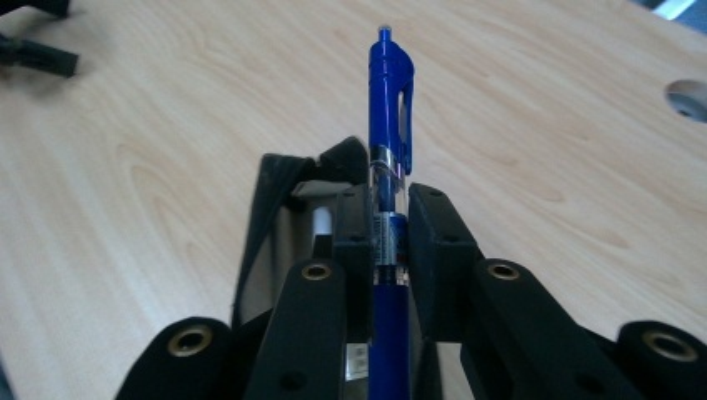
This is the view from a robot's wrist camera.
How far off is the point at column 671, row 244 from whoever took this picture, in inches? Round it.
10 in
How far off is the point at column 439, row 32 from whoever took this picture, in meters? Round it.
0.36 m
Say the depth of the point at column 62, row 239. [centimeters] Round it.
26 cm
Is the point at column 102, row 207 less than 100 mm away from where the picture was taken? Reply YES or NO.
NO
